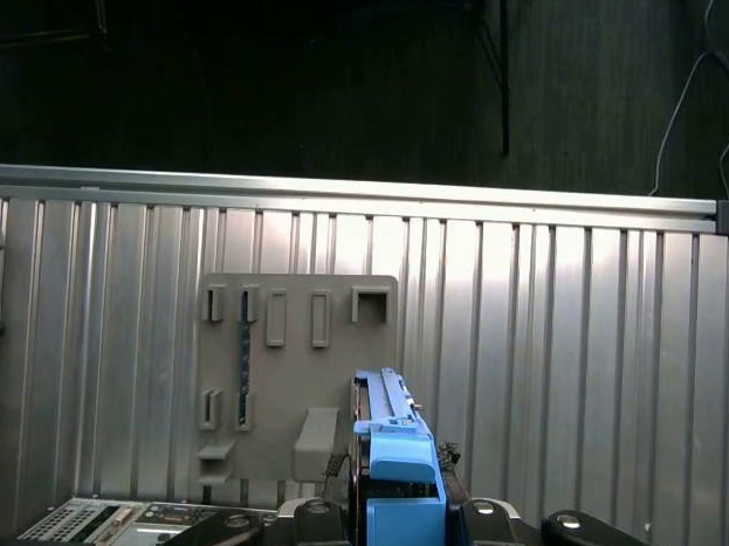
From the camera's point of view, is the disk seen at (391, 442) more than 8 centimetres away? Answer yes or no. yes
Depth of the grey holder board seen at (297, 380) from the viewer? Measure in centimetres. 47.9 centimetres
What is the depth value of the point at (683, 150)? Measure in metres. 1.285 metres
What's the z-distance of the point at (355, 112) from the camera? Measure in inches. 50.4 inches
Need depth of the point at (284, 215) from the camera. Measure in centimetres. 49.6 centimetres
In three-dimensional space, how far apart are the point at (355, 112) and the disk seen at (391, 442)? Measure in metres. 1.246 metres
